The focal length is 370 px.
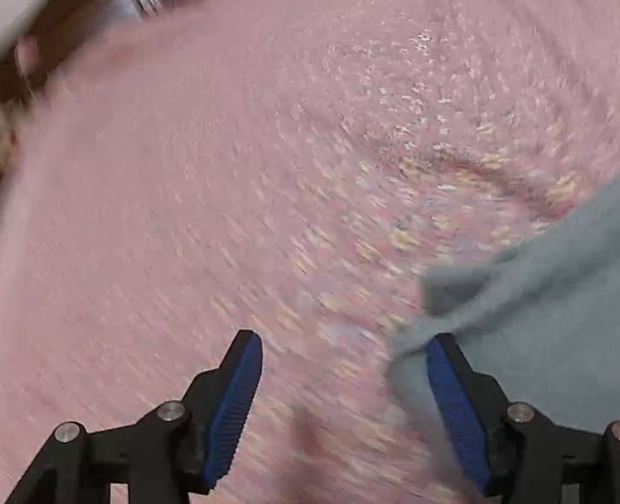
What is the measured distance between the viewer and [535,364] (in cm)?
11.3

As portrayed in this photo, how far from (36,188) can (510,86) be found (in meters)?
0.798

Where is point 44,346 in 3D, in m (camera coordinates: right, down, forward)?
(-0.228, 0.080, 0.249)

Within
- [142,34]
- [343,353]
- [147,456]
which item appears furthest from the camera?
[142,34]

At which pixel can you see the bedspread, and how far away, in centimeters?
(235, 165), 27.5 centimeters

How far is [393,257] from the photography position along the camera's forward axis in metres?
0.168

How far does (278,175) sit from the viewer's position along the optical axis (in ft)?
0.793

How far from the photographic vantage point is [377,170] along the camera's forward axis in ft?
0.679

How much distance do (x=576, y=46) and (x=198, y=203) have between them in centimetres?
33.0

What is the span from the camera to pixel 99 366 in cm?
20.5

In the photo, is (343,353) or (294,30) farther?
(294,30)

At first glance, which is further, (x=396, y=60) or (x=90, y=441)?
(x=396, y=60)

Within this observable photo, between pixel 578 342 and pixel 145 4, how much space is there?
215.0cm

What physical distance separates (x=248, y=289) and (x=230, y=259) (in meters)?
0.028

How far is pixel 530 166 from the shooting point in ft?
0.537

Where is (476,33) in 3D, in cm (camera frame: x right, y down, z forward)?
(14.6, -19.8, 26.6)

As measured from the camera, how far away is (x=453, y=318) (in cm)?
13.3

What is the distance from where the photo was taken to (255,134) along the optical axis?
0.291 m
